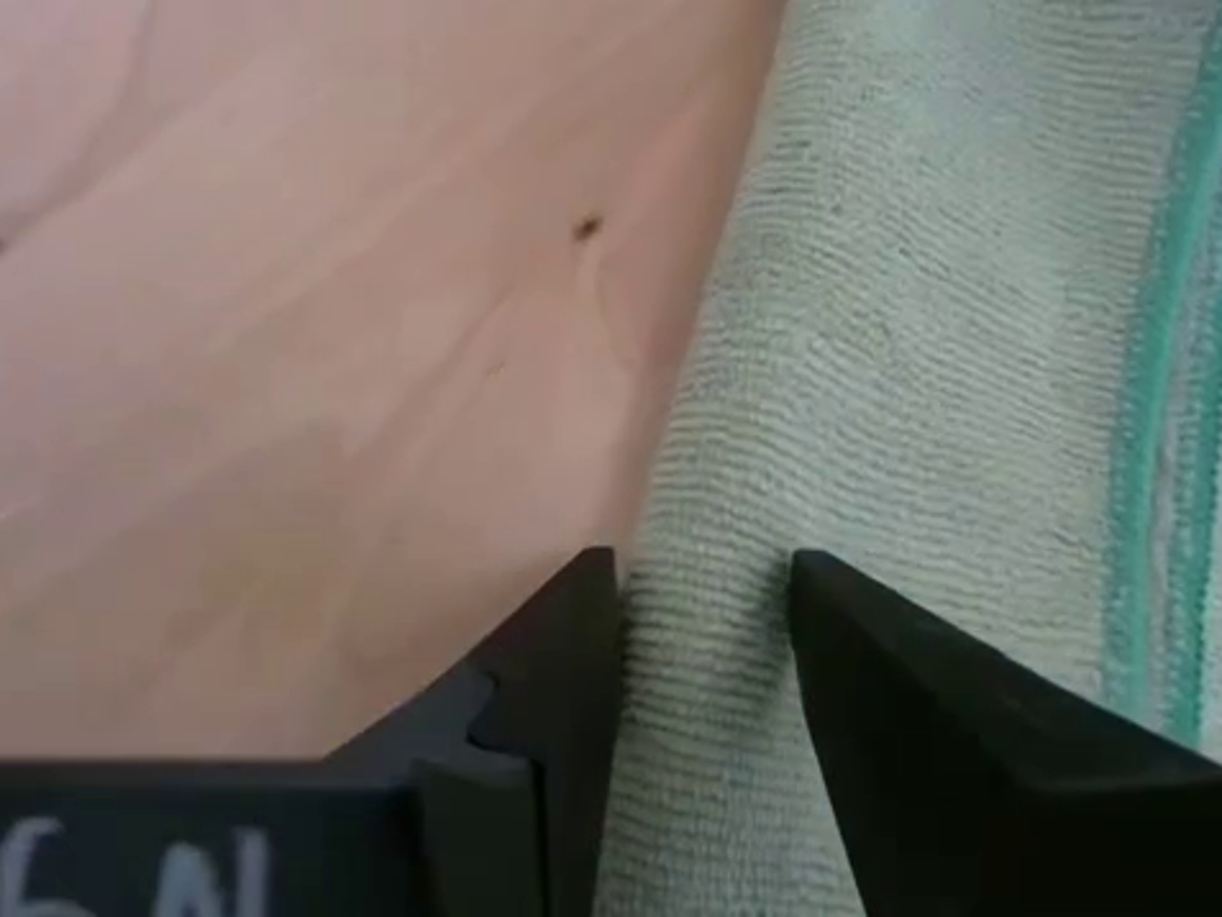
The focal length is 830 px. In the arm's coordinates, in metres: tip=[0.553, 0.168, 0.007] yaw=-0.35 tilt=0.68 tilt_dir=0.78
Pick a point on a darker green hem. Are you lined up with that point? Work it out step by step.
Darker green hem: at (1205, 380)
Spot straight below the gripper: (674, 597)
Gap right in the picture ~ 0.099 m
Gap up in the picture ~ 0.040 m
Picture right, in the arm's axes = (cos(yaw), sin(yaw)) = (cos(-0.35), sin(-0.35)) = (0.939, -0.343)
Picture up, in the arm's axes = (-sin(yaw), cos(yaw)) = (0.343, 0.939)
Move = gap right * picture right + gap up * picture up = 0.099 * (0.939, -0.343) + 0.040 * (0.343, 0.939) = (0.107, 0.004) m
Target = tip + move = (0.553, 0.168) + (0.107, 0.004) = (0.660, 0.172) m
Distance to move = sqrt(0.107**2 + 0.004**2) = 0.107 m
Lined up (within 0.02 m)? 0.107 >= 0.02, so no
